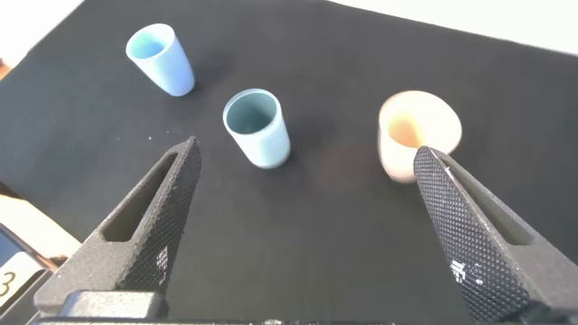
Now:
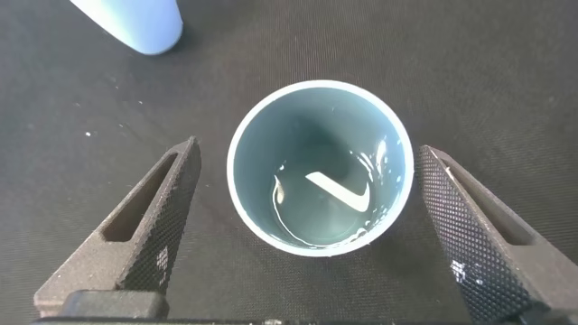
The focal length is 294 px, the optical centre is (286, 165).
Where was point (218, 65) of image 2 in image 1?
[215, 99]
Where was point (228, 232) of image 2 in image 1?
[227, 170]
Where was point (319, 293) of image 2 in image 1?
[270, 187]
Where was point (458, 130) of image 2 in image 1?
[327, 112]
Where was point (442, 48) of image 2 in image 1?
[320, 78]
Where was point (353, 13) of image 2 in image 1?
[278, 67]
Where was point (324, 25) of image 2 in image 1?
[265, 74]
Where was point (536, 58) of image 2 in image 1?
[360, 77]
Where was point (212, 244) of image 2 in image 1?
[220, 176]
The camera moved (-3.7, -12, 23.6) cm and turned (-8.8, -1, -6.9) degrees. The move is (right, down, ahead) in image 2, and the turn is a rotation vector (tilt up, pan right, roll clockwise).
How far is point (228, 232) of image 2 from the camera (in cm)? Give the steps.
Same point in image 1: (227, 170)
Lens distortion: small
With the camera's turn undone = (227, 170) rotated by (8.8, 1, 6.9) degrees = (234, 118)
Disparity in y = 118 − 232 = -114 px
Pixels from centre = 118 − 165 = -47 px
Depth = (focal length × move down − pixels from centre × move ahead) / disparity = (294 × (-12) − (-47) × 23.6) / (-114) = (-3528 − (-1109.2)) / (-114) = -2418.8 / (-114) = 21.2 cm
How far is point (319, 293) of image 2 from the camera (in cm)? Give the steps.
Same point in image 1: (270, 187)
Lens distortion: small
With the camera's turn undone = (270, 187) rotated by (8.8, 1, 6.9) degrees = (275, 140)
Disparity in y = 140 − 293 = -153 px
Pixels from centre = 140 − 165 = -25 px
Depth = (focal length × move down − pixels from centre × move ahead) / disparity = (294 × (-12) − (-25) × 23.6) / (-153) = (-3528 − (-590)) / (-153) = -2938 / (-153) = 19.2 cm
